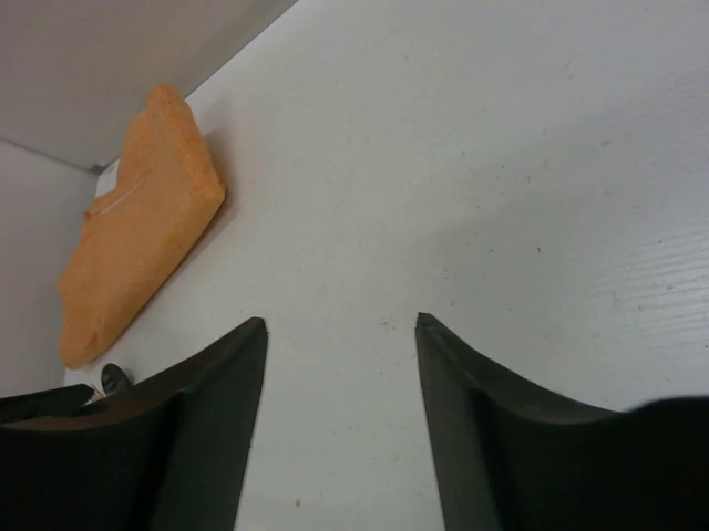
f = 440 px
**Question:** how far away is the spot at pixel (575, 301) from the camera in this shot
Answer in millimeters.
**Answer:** roughly 224 millimeters

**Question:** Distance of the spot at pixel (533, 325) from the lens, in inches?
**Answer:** roughly 9.3 inches

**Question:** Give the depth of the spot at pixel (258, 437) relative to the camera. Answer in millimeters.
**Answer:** roughly 355 millimeters

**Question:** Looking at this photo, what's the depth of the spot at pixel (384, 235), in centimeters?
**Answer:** roughly 31.6 centimeters

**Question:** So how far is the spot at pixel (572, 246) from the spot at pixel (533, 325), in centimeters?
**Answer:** roughly 4.7 centimeters

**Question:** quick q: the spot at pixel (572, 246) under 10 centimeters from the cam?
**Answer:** no

